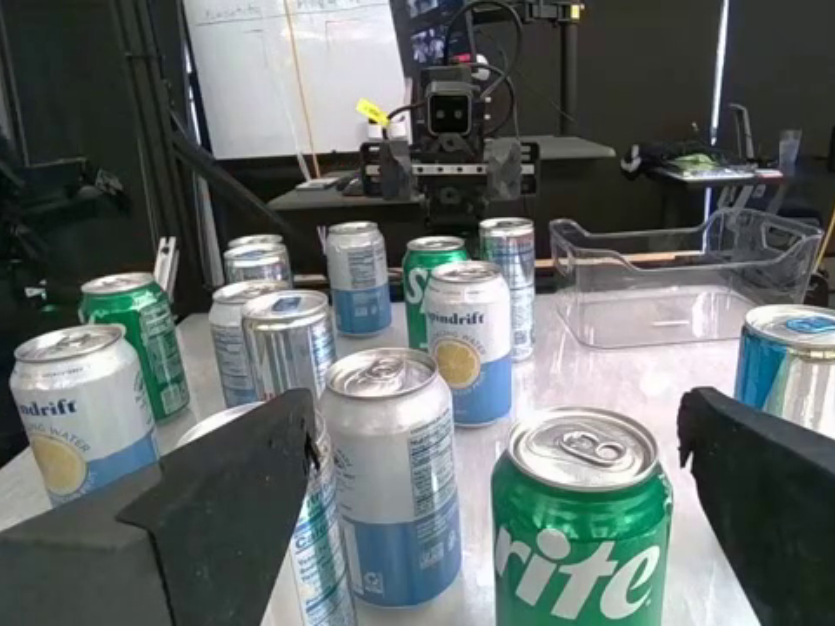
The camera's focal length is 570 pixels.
Q1. If the green can located at (x=580, y=479) stays put and the silver can located at (x=227, y=306) is nudged so they separate, which way is the silver can located at (x=227, y=306) nudged, left or right, as the camera sees it?
A1. left

Q2. Swiping on a touchscreen showing this image from the silver can located at (x=227, y=306) straight over to the green can located at (x=580, y=479), would the swipe go right or left?
A2. right

Q3. Imagine walking toward the camera from a point far beyond both objects along its line of sight. Which would you reach first, the green can located at (x=580, y=479) or the silver can located at (x=227, y=306)?
A3. the silver can

Q4. Comparing closeness to the camera, which of these claims is a mistake: the silver can located at (x=227, y=306) is nearer or the green can located at (x=580, y=479) is nearer?
A4. the silver can is nearer

